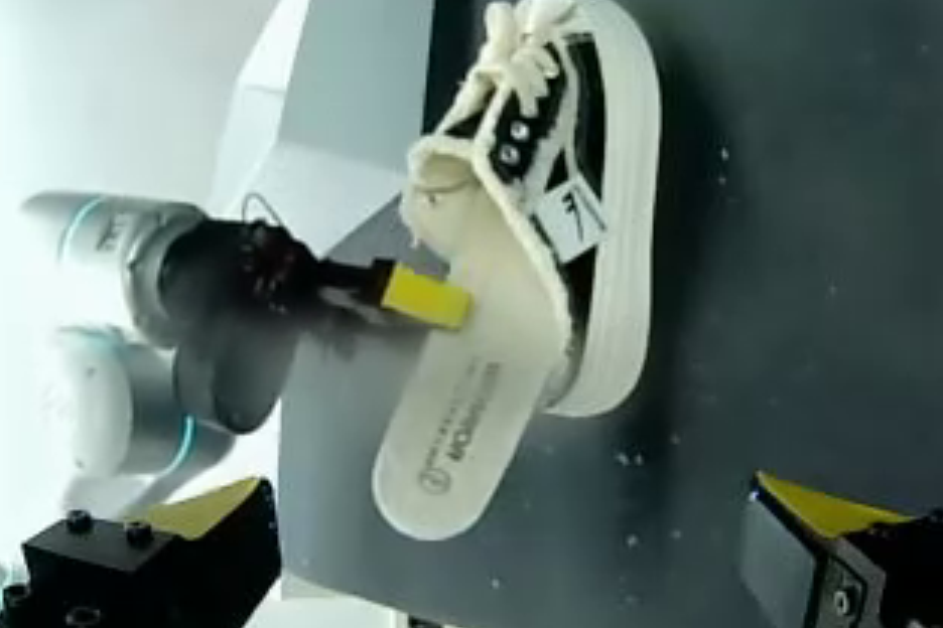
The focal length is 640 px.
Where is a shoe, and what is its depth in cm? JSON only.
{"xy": [539, 170], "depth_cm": 31.2}
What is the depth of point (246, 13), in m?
1.81
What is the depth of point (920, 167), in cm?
21.7
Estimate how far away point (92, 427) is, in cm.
32.6
